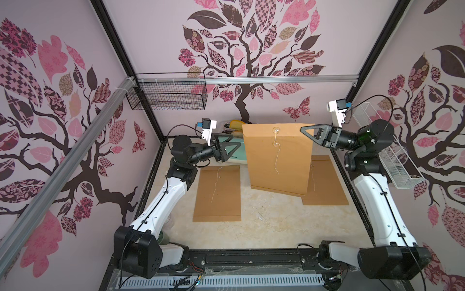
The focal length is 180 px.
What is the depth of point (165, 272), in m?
0.724
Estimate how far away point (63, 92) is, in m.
0.567
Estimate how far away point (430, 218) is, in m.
0.626
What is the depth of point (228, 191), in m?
0.980
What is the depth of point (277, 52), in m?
0.858
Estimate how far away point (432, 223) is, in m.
0.619
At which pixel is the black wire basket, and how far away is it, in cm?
(188, 90), 95.1 cm
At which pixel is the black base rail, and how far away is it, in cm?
(258, 262), 76.4 cm
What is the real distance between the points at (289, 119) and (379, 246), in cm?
87.4
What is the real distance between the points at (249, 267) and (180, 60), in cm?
101.2
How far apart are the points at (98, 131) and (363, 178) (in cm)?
90.0
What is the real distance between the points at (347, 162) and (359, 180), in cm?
5.9
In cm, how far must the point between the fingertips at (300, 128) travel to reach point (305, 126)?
1.6
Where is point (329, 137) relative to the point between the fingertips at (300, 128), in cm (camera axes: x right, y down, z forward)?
8.4, 3.1, -1.9
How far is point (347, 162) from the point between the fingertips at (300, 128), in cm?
16.9
